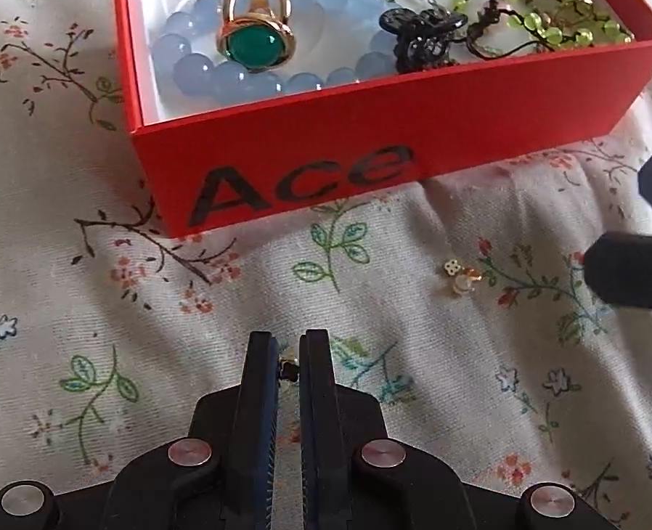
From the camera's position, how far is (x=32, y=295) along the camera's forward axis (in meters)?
0.14

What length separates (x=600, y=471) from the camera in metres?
0.14

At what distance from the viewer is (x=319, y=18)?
0.16 meters

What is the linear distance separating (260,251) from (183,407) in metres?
0.05

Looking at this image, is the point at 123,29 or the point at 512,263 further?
the point at 512,263

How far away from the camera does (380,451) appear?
0.08 metres

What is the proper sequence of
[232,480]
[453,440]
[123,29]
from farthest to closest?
1. [453,440]
2. [123,29]
3. [232,480]

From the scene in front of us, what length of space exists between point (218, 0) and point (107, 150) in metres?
0.06

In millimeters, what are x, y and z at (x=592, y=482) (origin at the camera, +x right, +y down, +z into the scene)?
(83, 70, 143)

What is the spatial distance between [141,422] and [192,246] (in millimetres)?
56

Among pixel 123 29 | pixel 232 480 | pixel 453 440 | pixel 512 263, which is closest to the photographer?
pixel 232 480

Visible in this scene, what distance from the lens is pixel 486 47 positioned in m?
0.16

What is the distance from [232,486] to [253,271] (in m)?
0.09

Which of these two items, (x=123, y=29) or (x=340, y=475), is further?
(x=123, y=29)

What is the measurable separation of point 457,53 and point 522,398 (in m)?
0.11

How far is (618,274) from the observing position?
0.385 feet

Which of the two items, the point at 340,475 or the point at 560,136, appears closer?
the point at 340,475

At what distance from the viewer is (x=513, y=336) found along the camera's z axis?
16.3 cm

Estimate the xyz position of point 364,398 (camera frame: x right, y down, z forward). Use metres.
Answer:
(0.007, 0.026, 0.101)

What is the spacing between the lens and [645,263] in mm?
111

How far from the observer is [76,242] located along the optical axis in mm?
152

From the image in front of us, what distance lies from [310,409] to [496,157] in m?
0.12

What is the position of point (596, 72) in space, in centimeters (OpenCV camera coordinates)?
(8.8, -5.9, 14.8)
